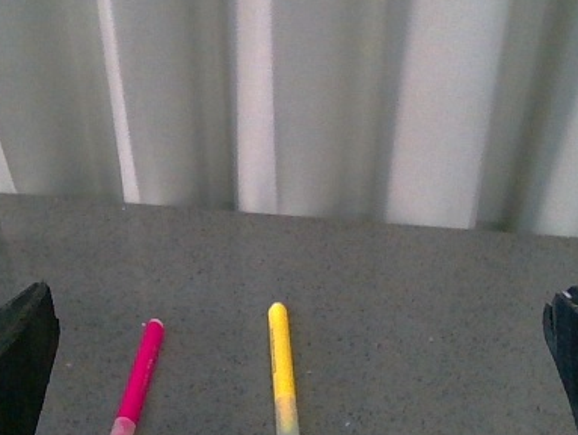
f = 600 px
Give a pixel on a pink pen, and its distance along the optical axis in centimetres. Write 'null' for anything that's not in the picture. (x=136, y=394), 43.7 centimeters
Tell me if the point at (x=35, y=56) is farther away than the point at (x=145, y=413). Yes
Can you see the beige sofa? No
